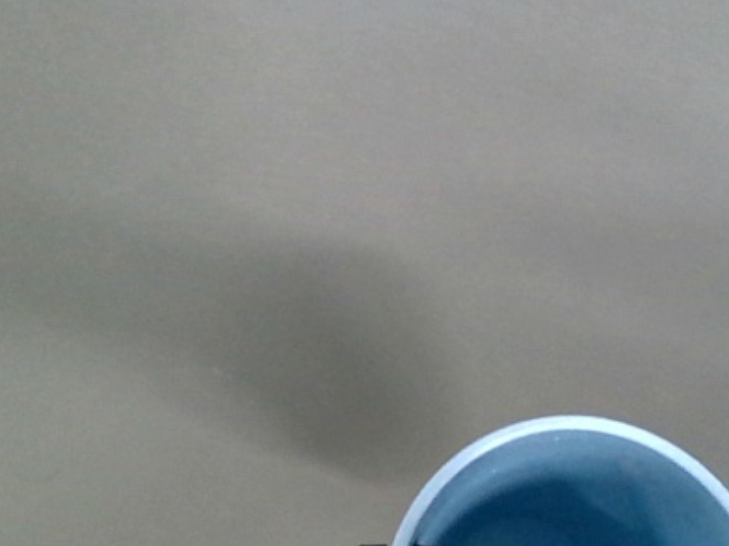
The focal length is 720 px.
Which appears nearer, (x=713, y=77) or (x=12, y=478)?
(x=713, y=77)

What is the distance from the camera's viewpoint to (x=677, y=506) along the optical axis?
15.3 cm

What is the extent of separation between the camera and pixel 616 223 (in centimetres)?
27.0

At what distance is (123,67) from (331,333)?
12.6 centimetres

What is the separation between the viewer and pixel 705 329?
0.279 m

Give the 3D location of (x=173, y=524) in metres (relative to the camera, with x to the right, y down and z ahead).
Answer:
(-0.096, 0.128, 0.365)

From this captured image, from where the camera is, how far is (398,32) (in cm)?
25.8

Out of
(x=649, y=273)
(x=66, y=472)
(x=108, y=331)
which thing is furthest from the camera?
(x=66, y=472)

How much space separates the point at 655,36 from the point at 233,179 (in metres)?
0.162

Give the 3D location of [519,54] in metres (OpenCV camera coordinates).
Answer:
(0.054, -0.075, 0.254)

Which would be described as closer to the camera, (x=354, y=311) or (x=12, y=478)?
(x=354, y=311)

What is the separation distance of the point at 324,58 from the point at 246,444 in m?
0.176

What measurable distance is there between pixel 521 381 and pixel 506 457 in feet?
0.495

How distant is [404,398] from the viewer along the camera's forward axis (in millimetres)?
315

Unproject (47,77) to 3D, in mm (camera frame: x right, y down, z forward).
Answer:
(-115, -71, 286)

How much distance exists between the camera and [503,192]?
27.3 centimetres

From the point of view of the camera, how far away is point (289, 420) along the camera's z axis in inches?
12.95

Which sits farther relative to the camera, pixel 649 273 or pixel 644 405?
pixel 644 405

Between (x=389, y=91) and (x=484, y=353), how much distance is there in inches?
4.40

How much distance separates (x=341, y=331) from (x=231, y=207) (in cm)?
6.7

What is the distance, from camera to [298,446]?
0.334m

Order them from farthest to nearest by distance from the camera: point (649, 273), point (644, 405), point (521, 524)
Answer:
point (644, 405) > point (649, 273) > point (521, 524)

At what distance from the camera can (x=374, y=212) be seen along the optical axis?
0.285 metres
